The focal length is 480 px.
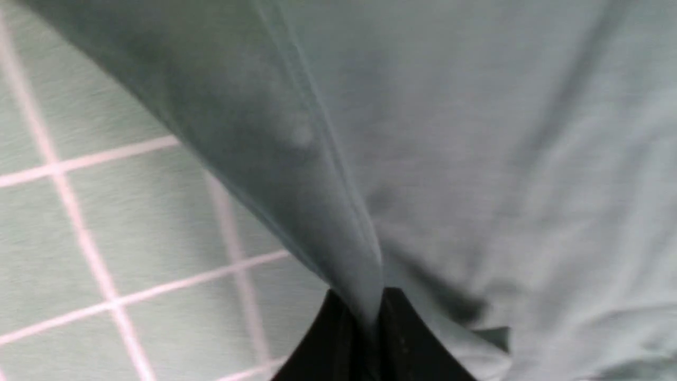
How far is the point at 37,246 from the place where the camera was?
143 mm

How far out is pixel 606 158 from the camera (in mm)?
193

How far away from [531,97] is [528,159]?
0.024m

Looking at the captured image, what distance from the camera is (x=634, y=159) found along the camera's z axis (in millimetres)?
197

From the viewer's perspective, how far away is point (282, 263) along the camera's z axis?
0.171 m

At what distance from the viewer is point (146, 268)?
0.156 metres

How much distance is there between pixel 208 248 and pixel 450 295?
9.9 centimetres

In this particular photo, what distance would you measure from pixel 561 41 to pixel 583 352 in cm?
15.0

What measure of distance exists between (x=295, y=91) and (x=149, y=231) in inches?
2.50

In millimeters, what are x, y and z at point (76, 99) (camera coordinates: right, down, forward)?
(-73, -27, 130)

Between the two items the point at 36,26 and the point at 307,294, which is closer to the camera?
the point at 36,26

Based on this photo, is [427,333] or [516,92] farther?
[516,92]

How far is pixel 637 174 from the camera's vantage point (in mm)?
200

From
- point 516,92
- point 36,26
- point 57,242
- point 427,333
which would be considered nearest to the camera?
point 427,333

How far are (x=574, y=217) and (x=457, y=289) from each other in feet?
0.188

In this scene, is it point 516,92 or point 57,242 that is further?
point 516,92

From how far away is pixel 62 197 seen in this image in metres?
0.139

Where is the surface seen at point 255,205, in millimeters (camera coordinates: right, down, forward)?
(-30, 2, 155)

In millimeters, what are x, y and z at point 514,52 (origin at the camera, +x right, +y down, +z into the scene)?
(55, -49, 160)

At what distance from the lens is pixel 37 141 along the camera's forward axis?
0.429 ft

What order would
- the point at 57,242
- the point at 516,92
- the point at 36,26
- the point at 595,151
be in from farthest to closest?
the point at 595,151, the point at 516,92, the point at 57,242, the point at 36,26

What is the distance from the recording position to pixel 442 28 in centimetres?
14.8

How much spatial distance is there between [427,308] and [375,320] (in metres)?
0.102
